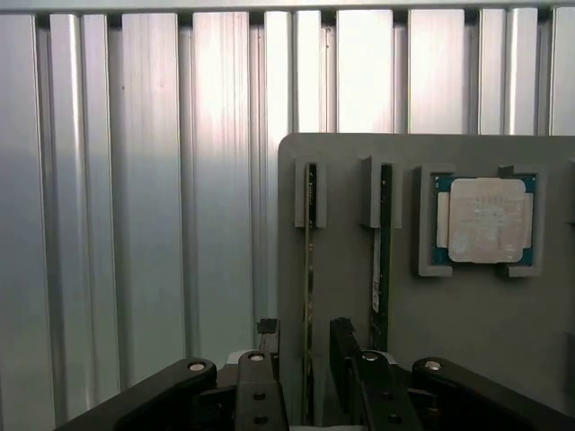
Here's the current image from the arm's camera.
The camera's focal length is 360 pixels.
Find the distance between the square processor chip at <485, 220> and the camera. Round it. 18cm or so.
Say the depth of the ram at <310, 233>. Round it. The depth is 18cm.
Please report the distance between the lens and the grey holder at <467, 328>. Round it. Its depth is about 19cm.
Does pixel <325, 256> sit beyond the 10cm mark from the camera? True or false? true
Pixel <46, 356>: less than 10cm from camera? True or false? false
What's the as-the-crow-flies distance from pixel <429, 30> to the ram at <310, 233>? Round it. ~13cm
